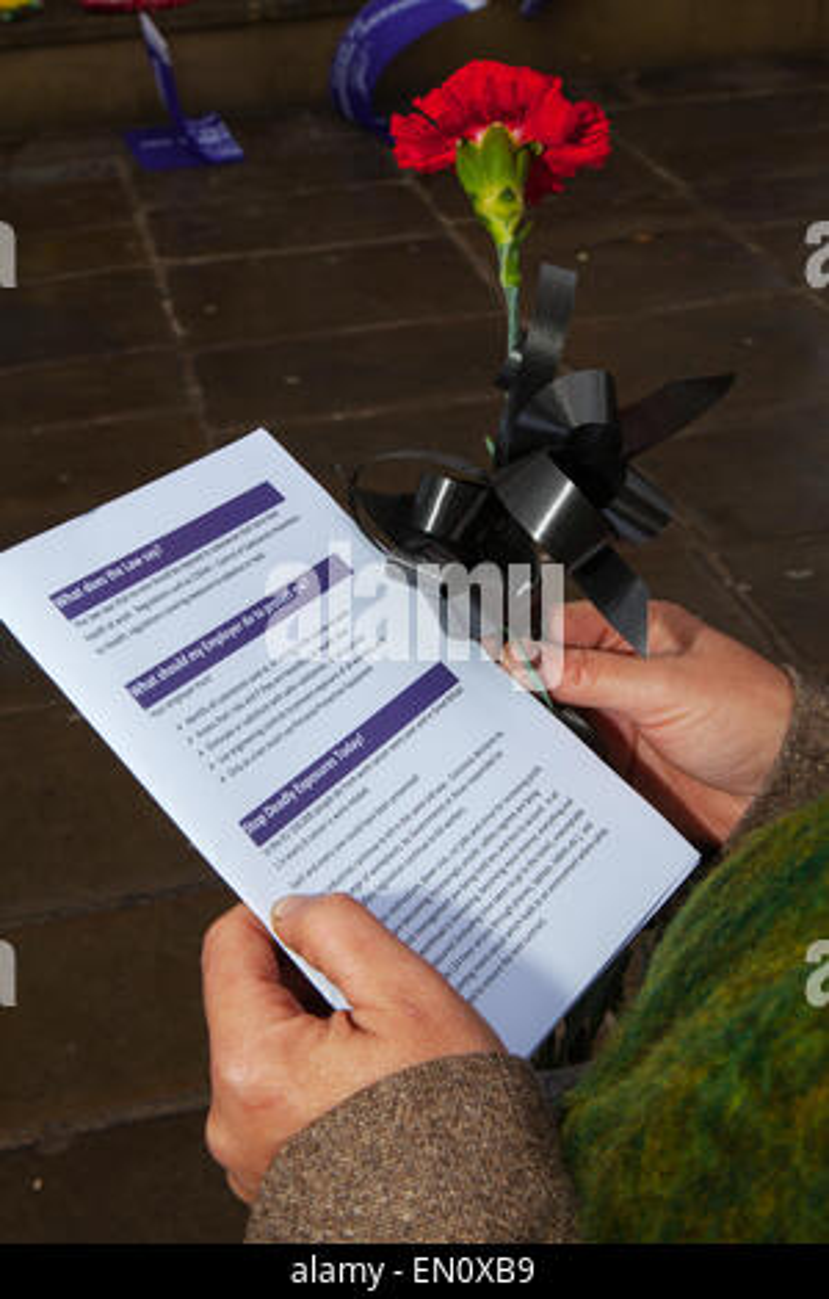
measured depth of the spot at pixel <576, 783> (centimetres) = 80.7
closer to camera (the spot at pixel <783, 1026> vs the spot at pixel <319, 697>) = spot at pixel <783, 1026>
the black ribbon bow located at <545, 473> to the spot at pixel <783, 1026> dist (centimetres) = 24.1
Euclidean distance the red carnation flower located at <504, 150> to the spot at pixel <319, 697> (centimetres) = 22.7
